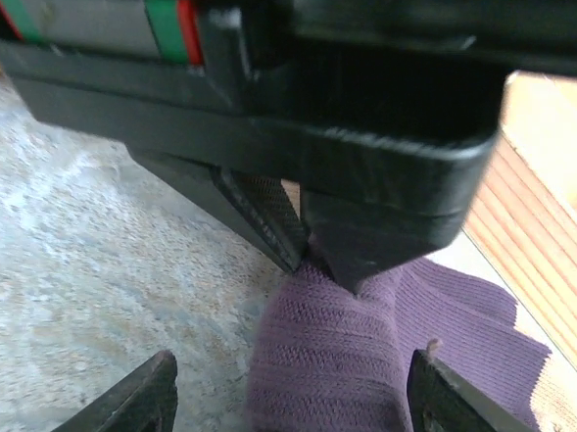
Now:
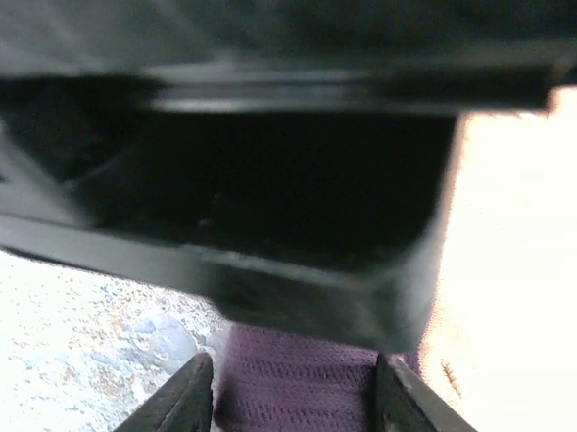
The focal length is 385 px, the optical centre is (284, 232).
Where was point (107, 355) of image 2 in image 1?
[219, 325]
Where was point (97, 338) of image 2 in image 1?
[213, 308]
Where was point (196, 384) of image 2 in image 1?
on the gripper
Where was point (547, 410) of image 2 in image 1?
out of view
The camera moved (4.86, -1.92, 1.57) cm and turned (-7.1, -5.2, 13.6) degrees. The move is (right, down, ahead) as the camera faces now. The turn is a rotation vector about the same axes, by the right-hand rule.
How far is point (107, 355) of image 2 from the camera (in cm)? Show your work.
In image 1: (219, 325)
Lens distortion: small
Without the rotation = (219, 325) rotated by (7.1, 5.2, -13.6) degrees = (273, 284)
Shift in x = 273 - 107 = 166 px
Pixels from centre = 273 - 284 = -11 px
Depth = (focal length * move right - pixels from centre * move ahead) / shift = (385 * 4.86 - (-11) * 1.57) / 166 = (1871.1 - (-17.27)) / 166 = 1888.37 / 166 = 11.4 cm
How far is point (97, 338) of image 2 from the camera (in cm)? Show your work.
In image 1: (213, 308)
Lens distortion: small
Without the rotation = (213, 308) rotated by (7.1, 5.2, -13.6) degrees = (263, 269)
Shift in x = 263 - 97 = 166 px
Pixels from centre = 263 - 284 = -21 px
Depth = (focal length * move right - pixels from centre * move ahead) / shift = (385 * 4.86 - (-21) * 1.57) / 166 = (1871.1 - (-32.97)) / 166 = 1904.07 / 166 = 11.5 cm
